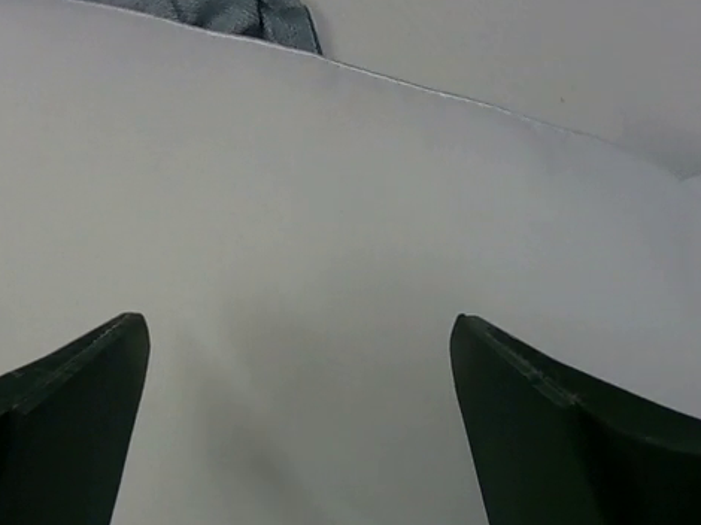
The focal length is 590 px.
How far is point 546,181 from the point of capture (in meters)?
0.389

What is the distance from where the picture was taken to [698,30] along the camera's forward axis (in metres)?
0.393

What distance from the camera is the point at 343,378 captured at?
386 millimetres

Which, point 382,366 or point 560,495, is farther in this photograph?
point 382,366

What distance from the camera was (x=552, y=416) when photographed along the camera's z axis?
94mm

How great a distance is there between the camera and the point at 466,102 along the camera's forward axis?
38.4 cm

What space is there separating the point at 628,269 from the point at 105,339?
355mm

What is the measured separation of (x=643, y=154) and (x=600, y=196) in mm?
39

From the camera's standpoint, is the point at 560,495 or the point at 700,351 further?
the point at 700,351

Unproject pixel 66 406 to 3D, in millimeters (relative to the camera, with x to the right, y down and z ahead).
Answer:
(-48, 25, 98)

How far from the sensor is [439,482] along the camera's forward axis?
0.391 m

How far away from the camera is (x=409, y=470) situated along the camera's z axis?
0.390 metres

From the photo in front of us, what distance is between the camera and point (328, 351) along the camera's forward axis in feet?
1.260

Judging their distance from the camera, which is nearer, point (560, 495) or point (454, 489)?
point (560, 495)

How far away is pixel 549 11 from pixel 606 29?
0.125ft

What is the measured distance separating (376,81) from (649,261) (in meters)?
0.208

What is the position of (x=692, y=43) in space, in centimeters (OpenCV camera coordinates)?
(21.9, -14.1, 39.3)
